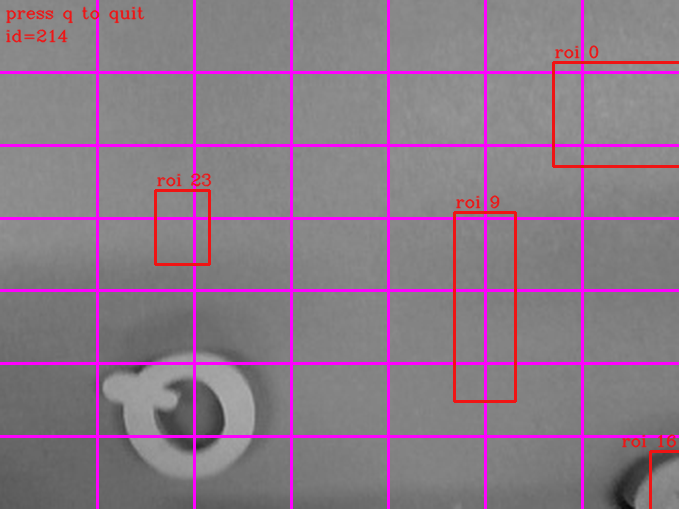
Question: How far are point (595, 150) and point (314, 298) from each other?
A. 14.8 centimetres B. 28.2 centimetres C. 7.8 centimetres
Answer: C

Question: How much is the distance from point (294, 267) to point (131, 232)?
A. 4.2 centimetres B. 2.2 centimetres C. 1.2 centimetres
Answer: A

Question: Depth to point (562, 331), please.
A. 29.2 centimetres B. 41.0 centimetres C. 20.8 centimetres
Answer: C

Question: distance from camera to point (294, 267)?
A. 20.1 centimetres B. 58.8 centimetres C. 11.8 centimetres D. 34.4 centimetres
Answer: A

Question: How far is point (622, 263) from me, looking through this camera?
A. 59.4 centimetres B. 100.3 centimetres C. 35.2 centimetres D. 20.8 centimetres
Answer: D

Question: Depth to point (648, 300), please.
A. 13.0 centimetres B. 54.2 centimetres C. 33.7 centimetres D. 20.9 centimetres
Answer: D

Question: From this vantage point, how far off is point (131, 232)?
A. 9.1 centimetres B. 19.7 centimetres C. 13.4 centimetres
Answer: B

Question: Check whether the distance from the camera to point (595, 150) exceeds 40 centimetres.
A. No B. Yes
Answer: A

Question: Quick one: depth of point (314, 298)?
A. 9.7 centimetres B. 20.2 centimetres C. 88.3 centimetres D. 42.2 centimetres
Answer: B

